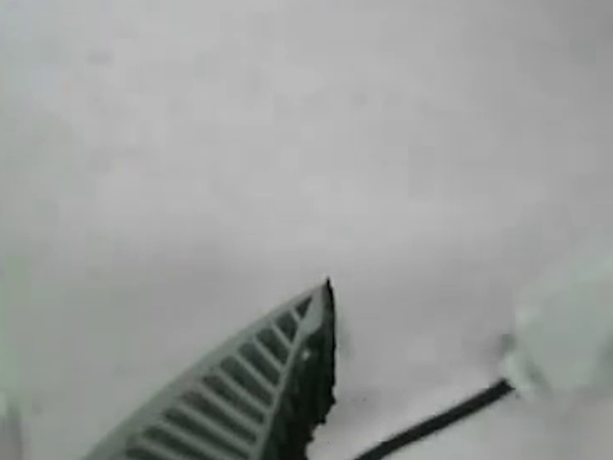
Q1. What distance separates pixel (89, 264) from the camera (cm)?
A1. 17.7

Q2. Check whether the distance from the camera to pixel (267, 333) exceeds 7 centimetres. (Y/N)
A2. Y

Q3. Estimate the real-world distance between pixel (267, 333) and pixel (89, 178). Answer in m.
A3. 0.073

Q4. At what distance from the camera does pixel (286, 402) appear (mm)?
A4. 104

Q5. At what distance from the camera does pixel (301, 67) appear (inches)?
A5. 6.1

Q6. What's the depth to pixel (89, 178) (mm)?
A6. 171

